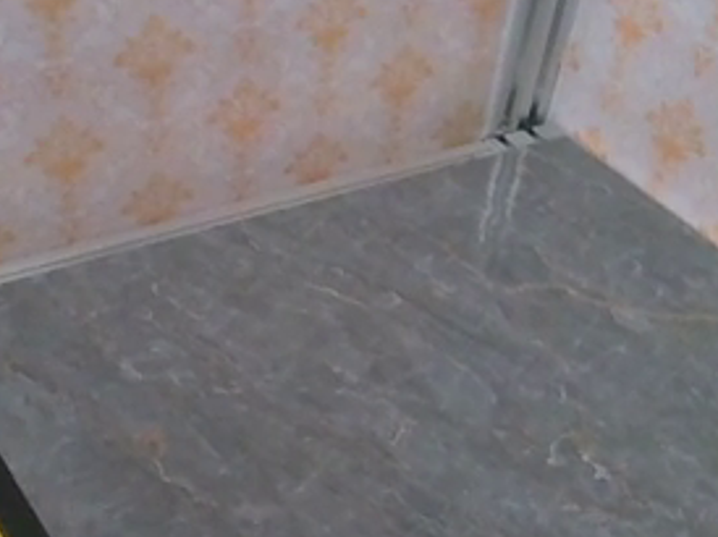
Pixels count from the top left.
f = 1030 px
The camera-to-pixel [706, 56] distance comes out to 31 inches.
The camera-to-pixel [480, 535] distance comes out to 21 inches.
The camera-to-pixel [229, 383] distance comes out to 24 inches.
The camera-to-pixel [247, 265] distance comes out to 27 inches.
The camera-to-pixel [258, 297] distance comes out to 26 inches.
